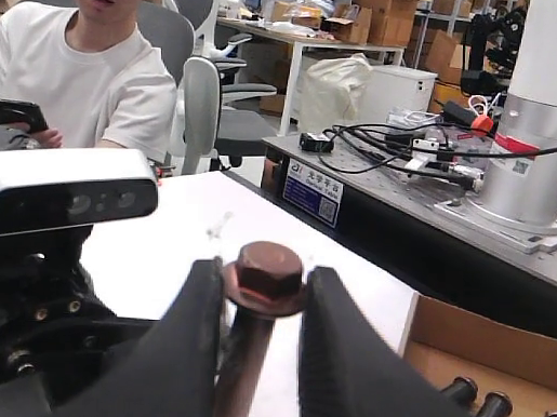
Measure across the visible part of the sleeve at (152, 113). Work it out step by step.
True size ≈ 10.6 cm
Edges: (118, 101), (172, 121)
Size in pixels = √((172 − 118)² + (121 − 101)²) = 58 px
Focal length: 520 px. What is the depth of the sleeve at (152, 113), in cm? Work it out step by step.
Depth = focal length × true size ÷ size in pixels = 520 × 10.6 ÷ 58 = 95.0 cm
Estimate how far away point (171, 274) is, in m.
0.553
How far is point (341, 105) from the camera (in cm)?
309.1
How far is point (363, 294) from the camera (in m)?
0.568
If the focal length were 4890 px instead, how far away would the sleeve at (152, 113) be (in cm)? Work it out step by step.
Depth = focal length × true size ÷ size in pixels = 4890 × 10.6 ÷ 58 = 893.7 cm
